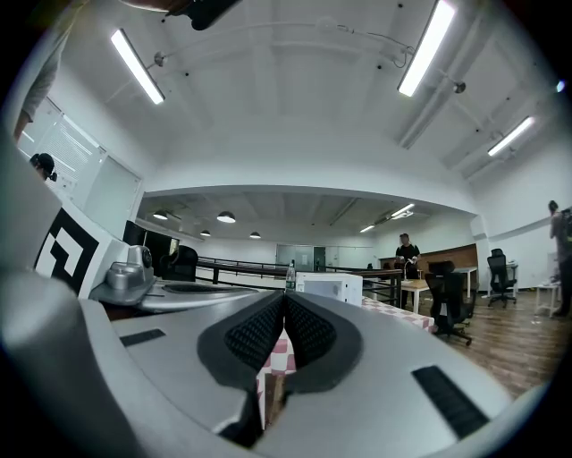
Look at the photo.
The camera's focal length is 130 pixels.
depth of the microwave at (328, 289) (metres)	1.104
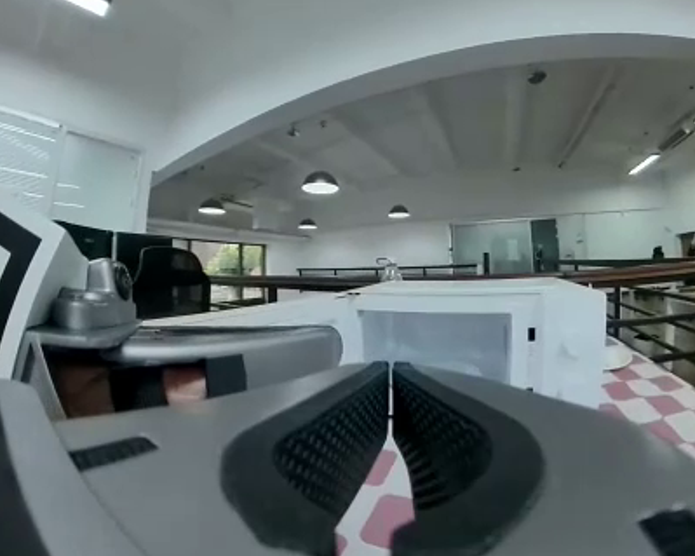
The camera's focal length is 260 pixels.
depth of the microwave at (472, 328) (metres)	0.648
